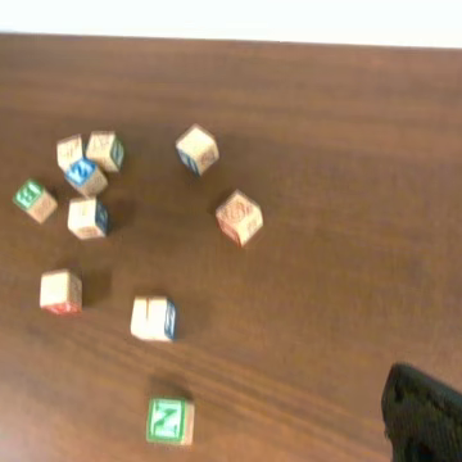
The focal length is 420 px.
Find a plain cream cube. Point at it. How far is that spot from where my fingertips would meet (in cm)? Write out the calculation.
Where the fingertips would meet: at (180, 382), depth ≈ 9.5 cm
Plain cream cube: at (240, 218), depth ≈ 38.2 cm
Ahead = object depth − fingertip depth = 38.2 − 9.5 = 28.7 cm
Right of the fingertips ≈ 5.4 cm
Down from the fingertips ≈ -4.5 cm
Distance = √(ahead² + right² + down²) = √(28.7² + 5.4² + (-4.5)²) = 29.5 cm
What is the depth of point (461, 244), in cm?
35.2
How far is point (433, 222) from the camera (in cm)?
36.6
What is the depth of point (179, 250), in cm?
41.9
